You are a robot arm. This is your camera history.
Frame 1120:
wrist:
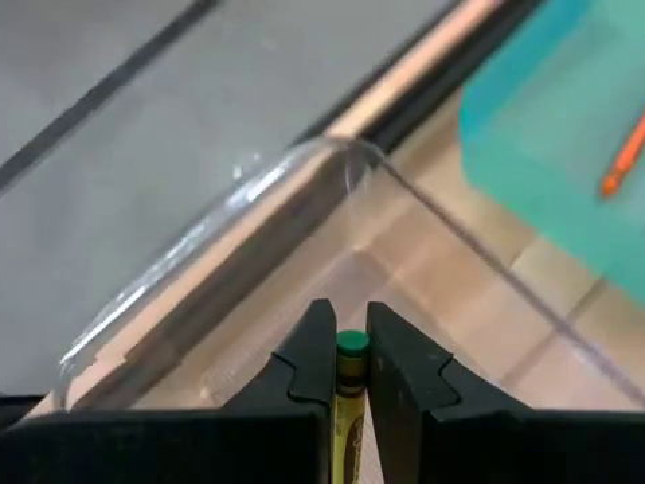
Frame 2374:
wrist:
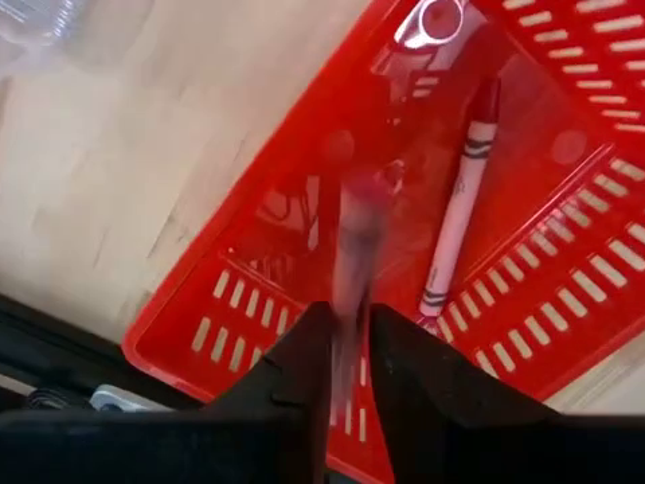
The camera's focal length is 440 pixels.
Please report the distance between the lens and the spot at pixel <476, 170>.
About 150 millimetres.
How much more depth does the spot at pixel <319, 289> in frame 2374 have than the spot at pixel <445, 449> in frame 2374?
About 116 millimetres.
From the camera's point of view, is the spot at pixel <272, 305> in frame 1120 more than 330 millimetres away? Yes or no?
No.
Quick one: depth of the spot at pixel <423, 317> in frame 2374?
About 180 millimetres.
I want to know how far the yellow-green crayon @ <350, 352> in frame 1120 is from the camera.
About 96 millimetres.
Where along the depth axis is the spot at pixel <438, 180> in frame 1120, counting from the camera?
About 266 millimetres.
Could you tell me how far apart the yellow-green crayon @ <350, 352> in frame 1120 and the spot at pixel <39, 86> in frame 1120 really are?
About 1722 millimetres.
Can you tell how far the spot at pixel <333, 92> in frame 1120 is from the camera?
About 1257 millimetres.
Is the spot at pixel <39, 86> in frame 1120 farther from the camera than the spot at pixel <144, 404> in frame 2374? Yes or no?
Yes.
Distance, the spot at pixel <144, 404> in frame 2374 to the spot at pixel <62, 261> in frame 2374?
About 66 millimetres.
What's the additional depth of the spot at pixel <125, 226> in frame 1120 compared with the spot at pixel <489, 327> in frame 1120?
About 981 millimetres.
